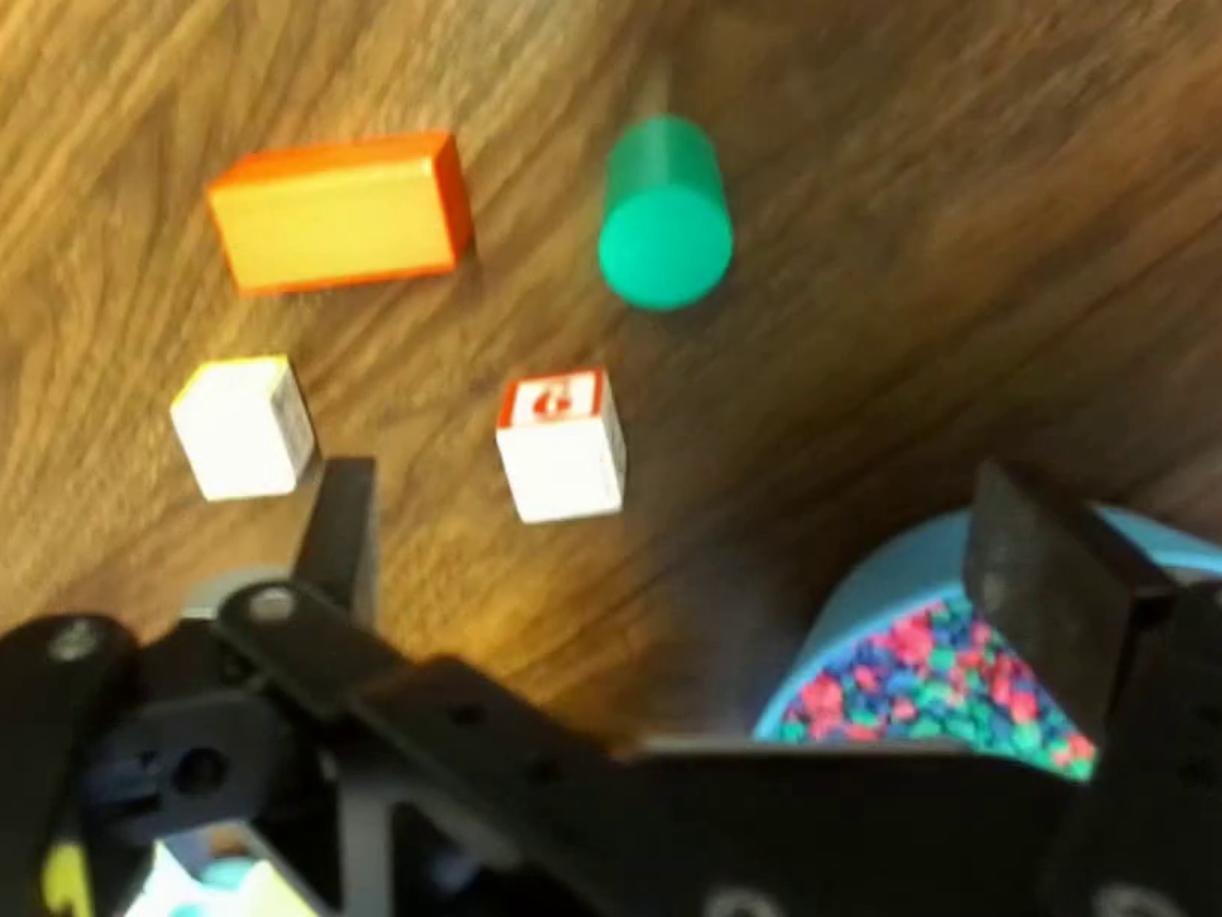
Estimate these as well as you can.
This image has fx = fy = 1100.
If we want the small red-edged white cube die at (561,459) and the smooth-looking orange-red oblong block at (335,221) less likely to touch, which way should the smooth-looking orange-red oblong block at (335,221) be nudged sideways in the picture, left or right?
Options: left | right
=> left
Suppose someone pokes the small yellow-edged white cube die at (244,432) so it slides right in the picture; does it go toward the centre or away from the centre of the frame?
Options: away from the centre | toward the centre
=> toward the centre
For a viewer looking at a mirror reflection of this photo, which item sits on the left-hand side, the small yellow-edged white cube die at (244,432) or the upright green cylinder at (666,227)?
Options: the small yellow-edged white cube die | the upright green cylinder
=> the upright green cylinder
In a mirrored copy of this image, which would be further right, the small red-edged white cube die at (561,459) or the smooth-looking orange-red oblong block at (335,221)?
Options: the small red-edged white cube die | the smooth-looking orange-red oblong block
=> the smooth-looking orange-red oblong block
